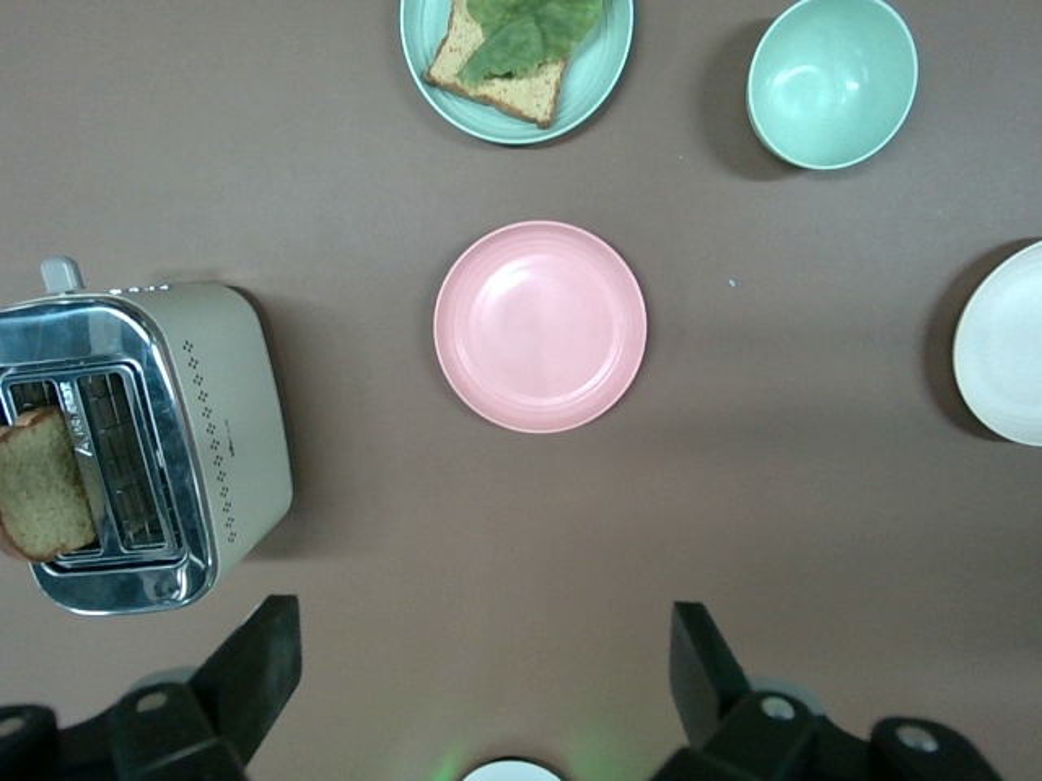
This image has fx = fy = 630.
Prompt: Please report the distance between the lens and the pink plate at x=541, y=318.
(A) 1005 mm (B) 607 mm (C) 367 mm
Response: B

Prompt: Is the width of the pink plate at x=541, y=318 above 100 mm?
(A) Yes (B) No
Response: A

